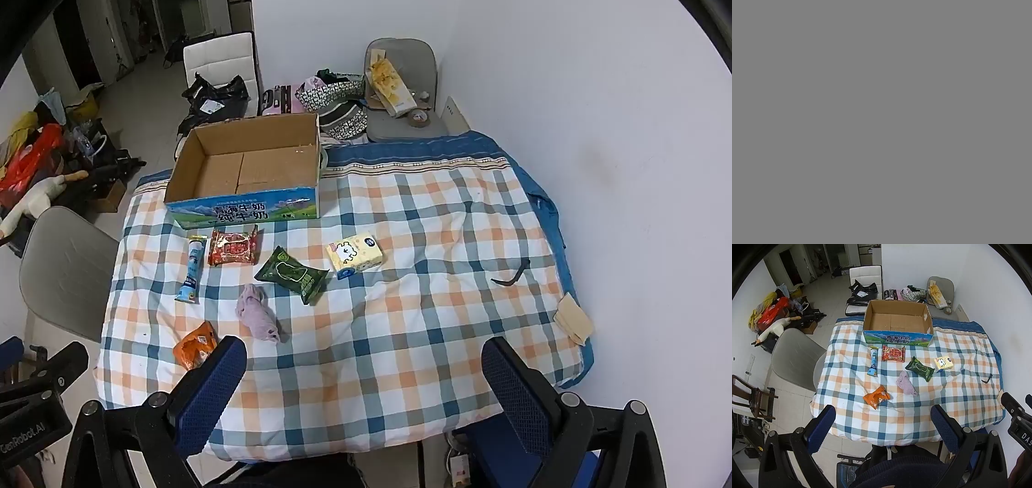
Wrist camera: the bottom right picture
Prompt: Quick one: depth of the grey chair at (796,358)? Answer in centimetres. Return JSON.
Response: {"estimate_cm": 67.4}

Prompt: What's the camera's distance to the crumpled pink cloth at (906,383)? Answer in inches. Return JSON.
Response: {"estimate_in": 18.9}

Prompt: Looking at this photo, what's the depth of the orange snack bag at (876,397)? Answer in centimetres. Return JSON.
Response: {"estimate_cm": 45.0}

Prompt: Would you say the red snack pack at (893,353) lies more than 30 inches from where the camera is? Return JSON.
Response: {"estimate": false}

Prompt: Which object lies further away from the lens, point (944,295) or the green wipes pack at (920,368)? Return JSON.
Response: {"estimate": "point (944,295)"}

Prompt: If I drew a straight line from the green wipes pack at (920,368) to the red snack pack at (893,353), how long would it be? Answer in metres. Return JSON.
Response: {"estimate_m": 0.150}

